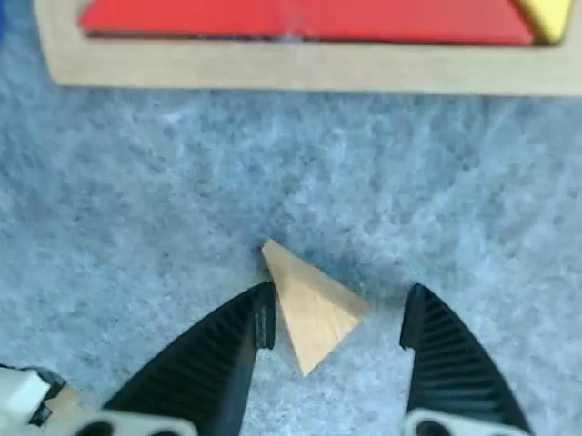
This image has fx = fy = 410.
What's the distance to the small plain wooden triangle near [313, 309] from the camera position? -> Its depth is about 4.5 inches.
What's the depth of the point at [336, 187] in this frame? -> The depth is 4.4 inches.
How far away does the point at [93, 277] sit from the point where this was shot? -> Roughly 5.1 inches.
